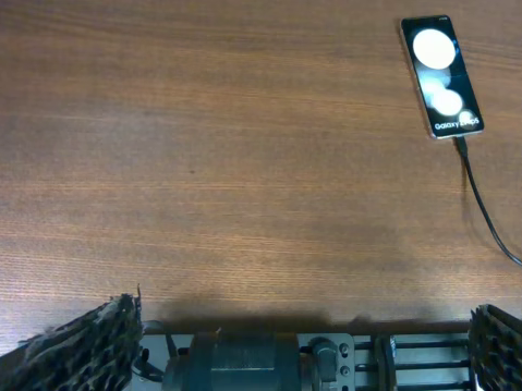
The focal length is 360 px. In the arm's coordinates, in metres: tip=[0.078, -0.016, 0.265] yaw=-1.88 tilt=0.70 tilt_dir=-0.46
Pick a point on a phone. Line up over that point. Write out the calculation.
Phone: pixel (440, 77)
Spot straight below the gripper: (274, 290)
Gap right in the image ≈ 0.196 m
Gap up in the image ≈ 0.259 m
Image right, in the arm's axes = (cos(yaw), sin(yaw)) = (cos(-1.88), sin(-1.88)) = (-0.304, -0.953)
Image up, in the arm's axes = (-sin(yaw), cos(yaw)) = (0.953, -0.304)
Move = gap right × image right + gap up × image up = 0.196 × (-0.304, -0.953) + 0.259 × (0.953, -0.304) = (0.187, -0.266) m
Target = tip + move = (0.078, -0.016) + (0.187, -0.266) = (0.265, -0.282) m
Distance to move = √(0.187² + (-0.266)²) = 0.325 m
Lined up before the move (within 0.02 m)? 0.325 ≥ 0.02, so no
